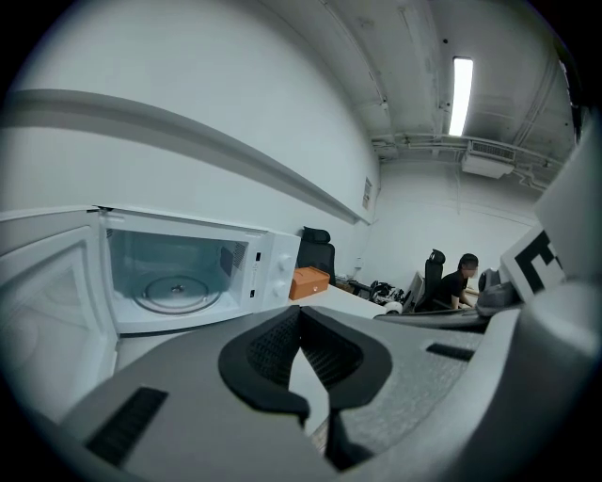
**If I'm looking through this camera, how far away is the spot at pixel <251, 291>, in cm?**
Along the camera's viewing axis, the spot at pixel <251, 291> is 34.7 cm out.

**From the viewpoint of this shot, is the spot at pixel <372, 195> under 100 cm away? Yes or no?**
no

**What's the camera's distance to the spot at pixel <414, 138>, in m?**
Relative to the camera, the spot at pixel <414, 138> sits at a depth of 1.822 m.

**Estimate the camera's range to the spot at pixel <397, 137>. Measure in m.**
From the viewpoint of this photo, the spot at pixel <397, 137> is 1.891 m away.

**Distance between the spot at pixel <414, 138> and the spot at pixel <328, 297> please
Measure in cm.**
The vector from the spot at pixel <414, 138> to the spot at pixel <328, 297> has a length of 308.8 cm.

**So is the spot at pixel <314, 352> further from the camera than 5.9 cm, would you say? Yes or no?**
yes

